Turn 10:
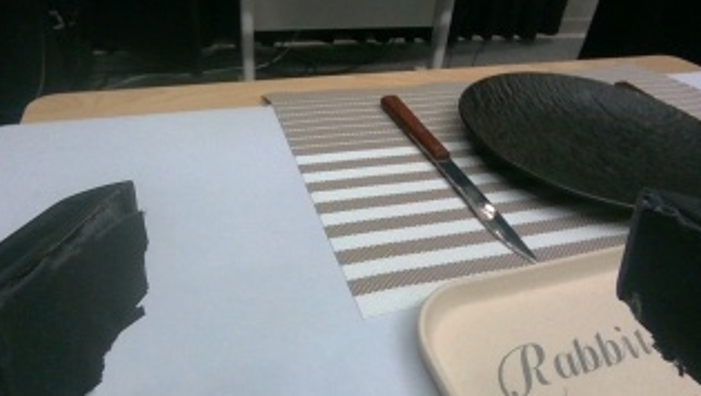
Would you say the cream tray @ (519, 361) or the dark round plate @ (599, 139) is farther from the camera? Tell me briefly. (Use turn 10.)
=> The dark round plate is further away.
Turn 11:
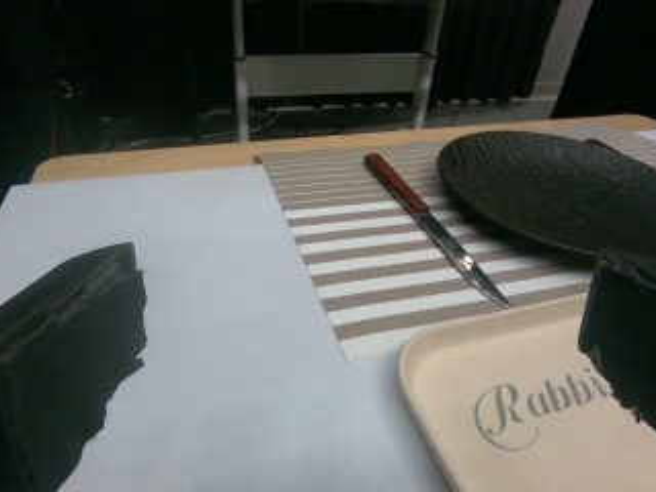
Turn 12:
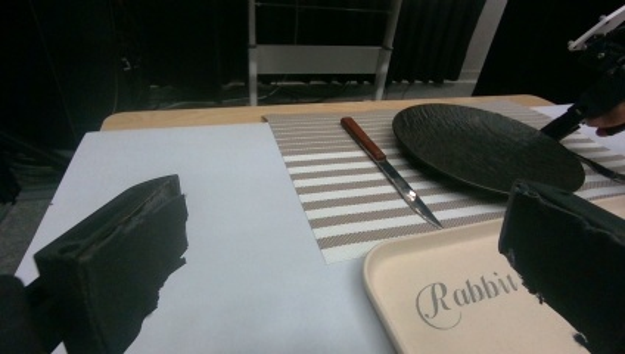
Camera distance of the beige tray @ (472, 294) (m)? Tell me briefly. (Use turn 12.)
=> It's roughly 0.221 metres from the lens.
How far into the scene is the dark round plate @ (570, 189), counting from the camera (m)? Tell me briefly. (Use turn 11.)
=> 0.388 metres from the camera.
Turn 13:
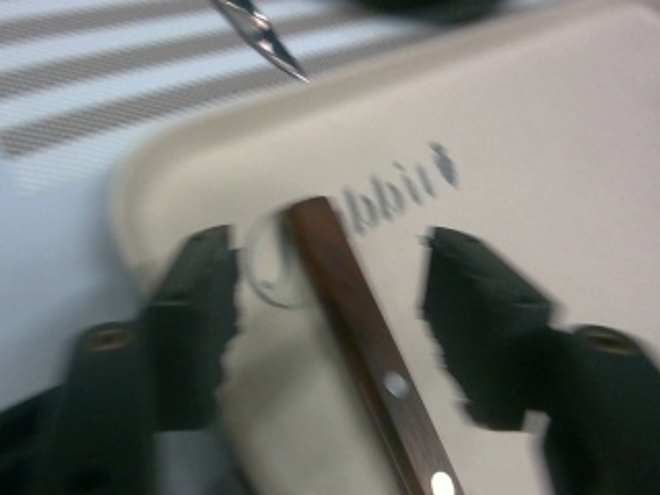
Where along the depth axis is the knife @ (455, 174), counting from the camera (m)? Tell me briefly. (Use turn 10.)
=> 0.341 metres, roughly.
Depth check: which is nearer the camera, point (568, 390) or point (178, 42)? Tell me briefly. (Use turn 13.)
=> Point (568, 390) is closer to the camera.
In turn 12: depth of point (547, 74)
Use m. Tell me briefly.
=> 1.257 metres, roughly.
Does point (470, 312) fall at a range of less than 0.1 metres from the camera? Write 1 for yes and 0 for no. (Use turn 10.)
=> 0
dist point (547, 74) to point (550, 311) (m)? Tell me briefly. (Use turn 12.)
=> ~1.389 metres
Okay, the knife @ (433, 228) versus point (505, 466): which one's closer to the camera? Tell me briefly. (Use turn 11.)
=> I'd say point (505, 466).
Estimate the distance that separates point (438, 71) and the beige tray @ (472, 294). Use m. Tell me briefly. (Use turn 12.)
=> Roughly 2.627 metres in a straight line.
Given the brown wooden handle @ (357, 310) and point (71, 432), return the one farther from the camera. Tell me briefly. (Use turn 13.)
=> It would be the brown wooden handle @ (357, 310).
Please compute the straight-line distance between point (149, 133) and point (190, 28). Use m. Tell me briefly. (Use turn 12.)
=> I get 1.387 metres.
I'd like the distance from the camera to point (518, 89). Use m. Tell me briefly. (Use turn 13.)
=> It's about 0.223 metres away.
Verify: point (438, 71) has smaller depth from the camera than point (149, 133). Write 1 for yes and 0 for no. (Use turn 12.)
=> 0
